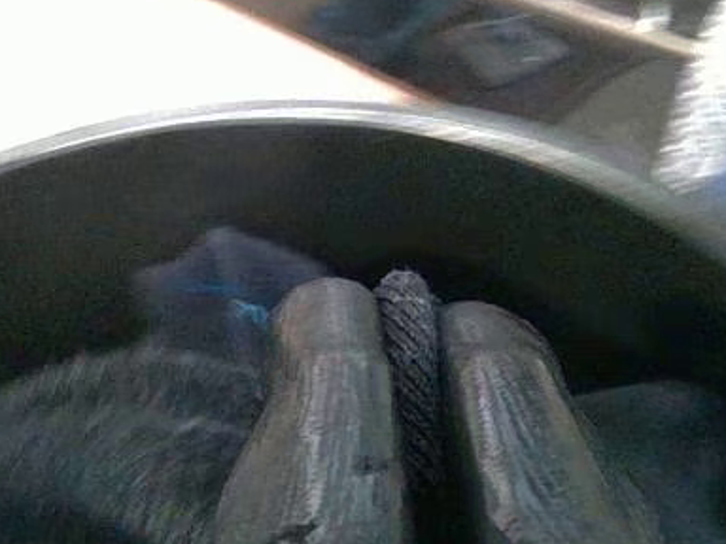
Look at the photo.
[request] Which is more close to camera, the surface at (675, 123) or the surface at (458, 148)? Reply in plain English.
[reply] Between the surface at (675, 123) and the surface at (458, 148), the one more in the foreground is the surface at (458, 148).
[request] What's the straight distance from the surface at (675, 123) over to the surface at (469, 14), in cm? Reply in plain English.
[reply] Straight-line distance, the surface at (675, 123) to the surface at (469, 14): 14.4cm.
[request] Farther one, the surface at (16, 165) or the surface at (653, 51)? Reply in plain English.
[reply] For the surface at (16, 165) versus the surface at (653, 51), the deeper object is the surface at (653, 51).
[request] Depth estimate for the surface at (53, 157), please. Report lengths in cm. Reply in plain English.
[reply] From where the picture was taken, the surface at (53, 157) is about 21.3cm away.
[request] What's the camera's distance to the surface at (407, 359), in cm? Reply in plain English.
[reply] Measured from the camera, the surface at (407, 359) is 7.7cm away.
